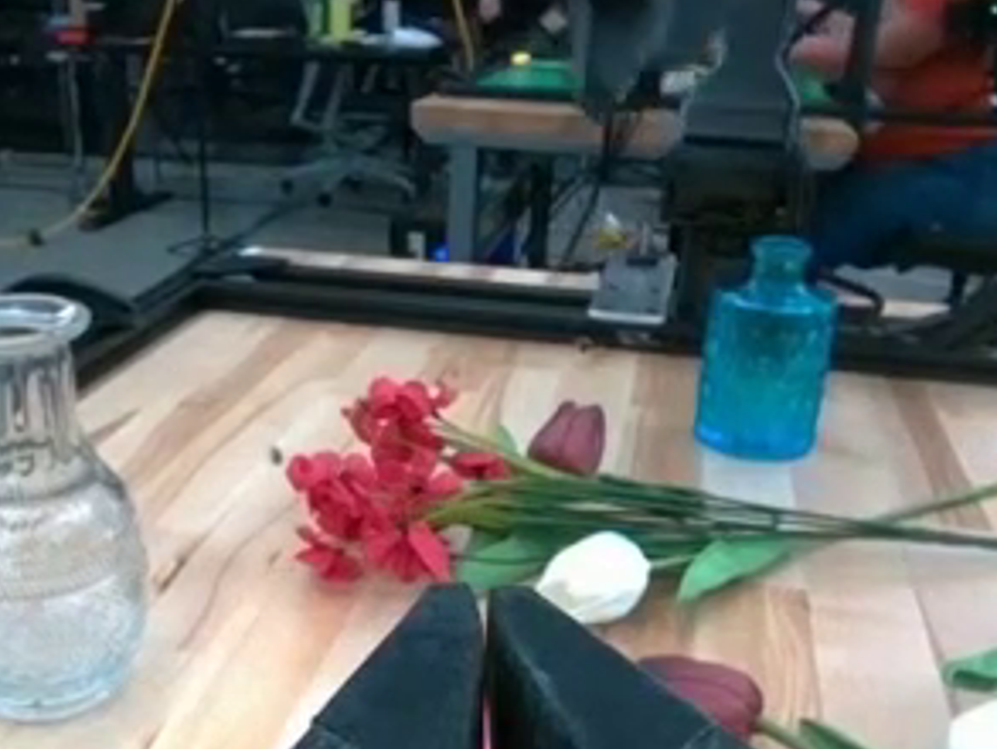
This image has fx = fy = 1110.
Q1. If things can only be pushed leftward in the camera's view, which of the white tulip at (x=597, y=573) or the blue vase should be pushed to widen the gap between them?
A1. the white tulip

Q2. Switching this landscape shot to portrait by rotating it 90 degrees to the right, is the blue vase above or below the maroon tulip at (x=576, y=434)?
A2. below

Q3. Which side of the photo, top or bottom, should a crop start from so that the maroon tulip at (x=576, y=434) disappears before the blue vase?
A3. bottom

